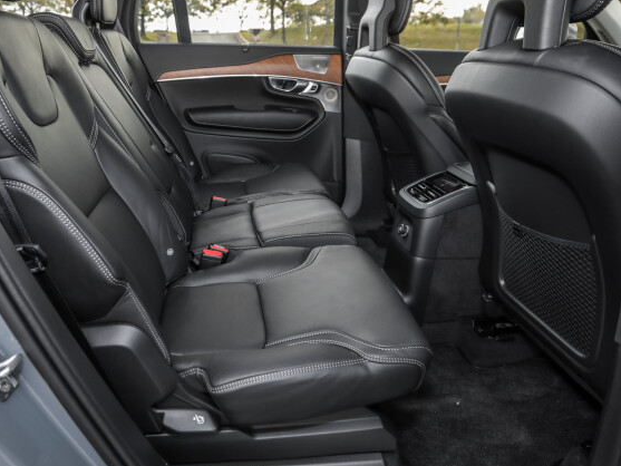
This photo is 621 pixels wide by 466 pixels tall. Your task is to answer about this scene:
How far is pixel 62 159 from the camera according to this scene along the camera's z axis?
1238mm

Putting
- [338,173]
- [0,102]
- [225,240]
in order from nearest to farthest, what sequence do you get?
[0,102], [225,240], [338,173]

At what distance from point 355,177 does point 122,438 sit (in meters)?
2.39

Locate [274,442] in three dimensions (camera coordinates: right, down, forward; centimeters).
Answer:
(-7, 38, 113)

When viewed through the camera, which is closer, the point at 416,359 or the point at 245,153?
the point at 416,359

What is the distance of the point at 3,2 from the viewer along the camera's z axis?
3.92ft

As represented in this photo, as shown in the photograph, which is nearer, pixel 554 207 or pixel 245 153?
pixel 554 207

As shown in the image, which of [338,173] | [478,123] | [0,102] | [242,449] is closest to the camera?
[0,102]

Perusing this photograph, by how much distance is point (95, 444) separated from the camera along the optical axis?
761 millimetres

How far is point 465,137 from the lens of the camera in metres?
1.55

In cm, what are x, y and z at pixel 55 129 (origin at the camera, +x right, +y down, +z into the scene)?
(-55, -22, 128)

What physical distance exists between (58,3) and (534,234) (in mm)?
2524

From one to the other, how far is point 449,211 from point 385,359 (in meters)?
0.84

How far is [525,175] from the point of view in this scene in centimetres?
131

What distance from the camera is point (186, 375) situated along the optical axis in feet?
3.64

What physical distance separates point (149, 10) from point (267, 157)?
1014 millimetres

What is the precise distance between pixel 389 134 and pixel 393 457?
144 centimetres

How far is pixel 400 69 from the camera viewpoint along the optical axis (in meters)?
2.11

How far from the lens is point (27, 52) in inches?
50.7

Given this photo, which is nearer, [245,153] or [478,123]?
[478,123]

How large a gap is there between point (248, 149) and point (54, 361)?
2.61m

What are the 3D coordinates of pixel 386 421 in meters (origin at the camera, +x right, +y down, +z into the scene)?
(0.14, 0.36, 1.24)

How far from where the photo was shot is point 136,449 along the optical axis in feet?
2.80
